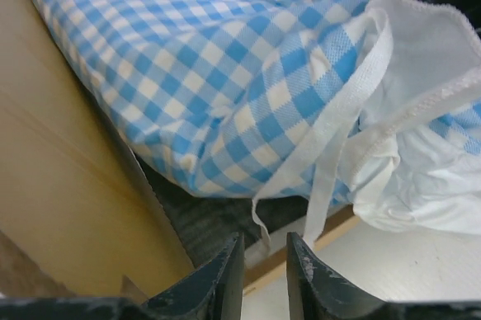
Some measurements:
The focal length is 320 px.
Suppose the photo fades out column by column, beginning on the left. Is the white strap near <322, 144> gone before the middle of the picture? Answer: No
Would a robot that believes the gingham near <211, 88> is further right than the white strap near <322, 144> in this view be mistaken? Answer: Yes
